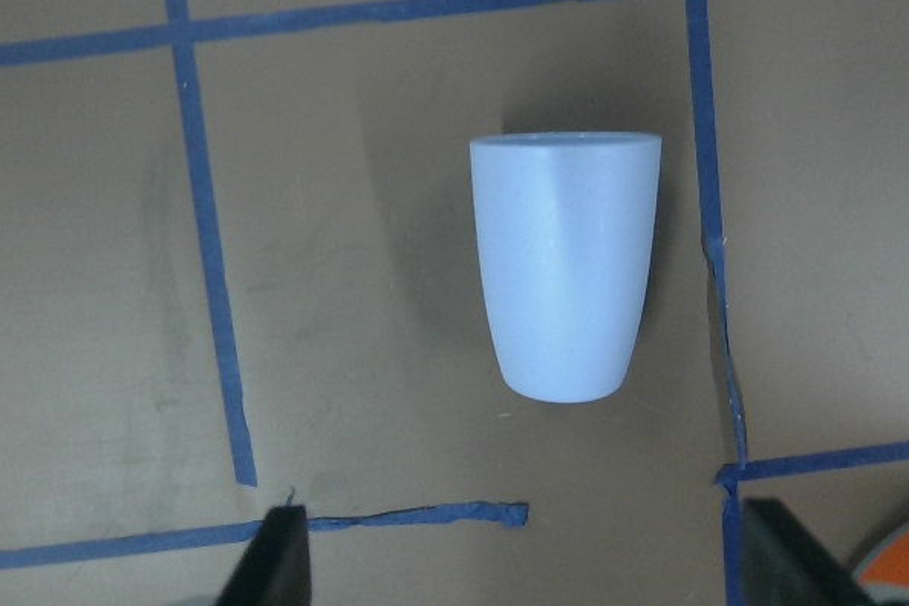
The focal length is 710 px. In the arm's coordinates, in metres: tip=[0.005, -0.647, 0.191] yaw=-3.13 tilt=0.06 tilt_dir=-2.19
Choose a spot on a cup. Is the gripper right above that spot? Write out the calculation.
Cup: at (563, 199)
Going straight down, the gripper lands at: (478, 356)
Error right in the picture ≈ 0.030 m
Error up in the picture ≈ 0.073 m
Picture right, in the arm's axes = (cos(yaw), sin(yaw)) = (cos(-3.13), sin(-3.13)) = (-1.000, -0.012)
Picture up, in the arm's axes = (-sin(yaw), cos(yaw)) = (0.012, -1.000)
Move = error right · picture right + error up · picture up = 0.030 · (-1.000, -0.012) + 0.073 · (0.012, -1.000) = (-0.029, -0.073) m
New position = tip + move = (0.005, -0.647) + (-0.029, -0.073) = (-0.024, -0.720) m
Length of the move = √((-0.029)² + (-0.073)²) = 0.079 m
Lined up (within 0.02 m)? 0.079 ≥ 0.02, so no
